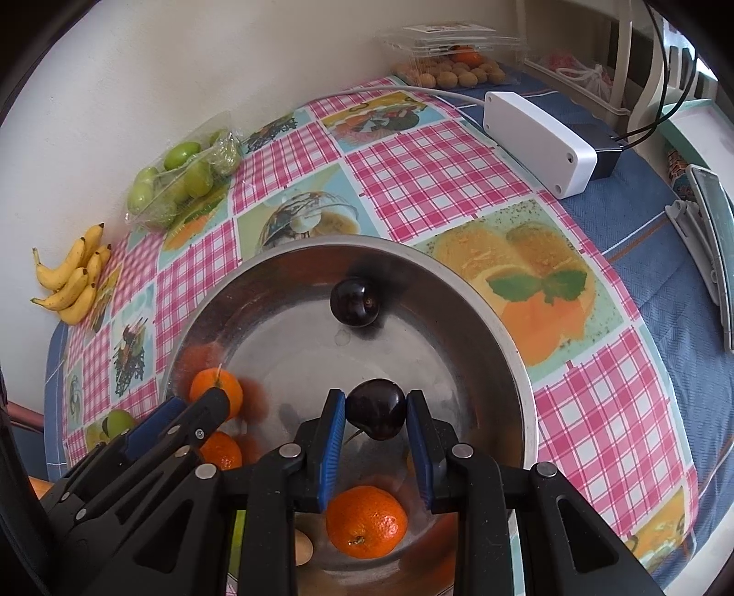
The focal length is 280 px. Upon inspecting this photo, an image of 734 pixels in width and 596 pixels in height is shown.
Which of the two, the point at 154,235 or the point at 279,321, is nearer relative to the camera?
the point at 279,321

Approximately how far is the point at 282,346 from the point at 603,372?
0.677ft

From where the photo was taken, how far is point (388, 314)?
0.552 feet

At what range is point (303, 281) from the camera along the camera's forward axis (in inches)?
7.08

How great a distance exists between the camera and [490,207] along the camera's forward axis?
0.181 metres

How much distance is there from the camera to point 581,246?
0.504 feet

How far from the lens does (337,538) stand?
104 millimetres

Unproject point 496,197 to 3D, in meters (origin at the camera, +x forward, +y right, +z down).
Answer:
(0.184, 0.094, -0.096)

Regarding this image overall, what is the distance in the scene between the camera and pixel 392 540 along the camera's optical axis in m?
0.102

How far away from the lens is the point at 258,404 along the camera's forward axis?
17.2cm

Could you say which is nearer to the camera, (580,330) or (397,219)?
(580,330)

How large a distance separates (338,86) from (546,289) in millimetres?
395

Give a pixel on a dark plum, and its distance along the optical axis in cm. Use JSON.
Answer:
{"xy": [376, 407], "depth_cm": 11.2}

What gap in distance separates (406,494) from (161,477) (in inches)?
4.76

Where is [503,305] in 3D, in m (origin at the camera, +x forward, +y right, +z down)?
(0.156, 0.078, -0.011)

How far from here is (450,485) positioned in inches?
2.68

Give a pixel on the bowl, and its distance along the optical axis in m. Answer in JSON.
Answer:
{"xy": [501, 333], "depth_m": 0.119}

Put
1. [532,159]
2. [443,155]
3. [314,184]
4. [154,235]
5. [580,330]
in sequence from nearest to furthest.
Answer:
1. [580,330]
2. [532,159]
3. [443,155]
4. [314,184]
5. [154,235]

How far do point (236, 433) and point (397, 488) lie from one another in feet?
0.372
